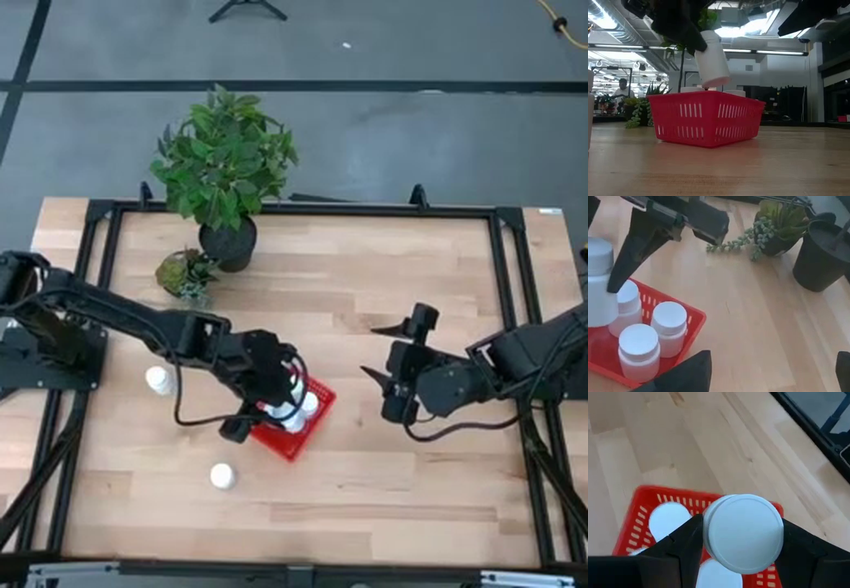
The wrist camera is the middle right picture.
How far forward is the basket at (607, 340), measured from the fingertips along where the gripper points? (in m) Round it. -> Roughly 0.16 m
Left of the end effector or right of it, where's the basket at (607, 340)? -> Left
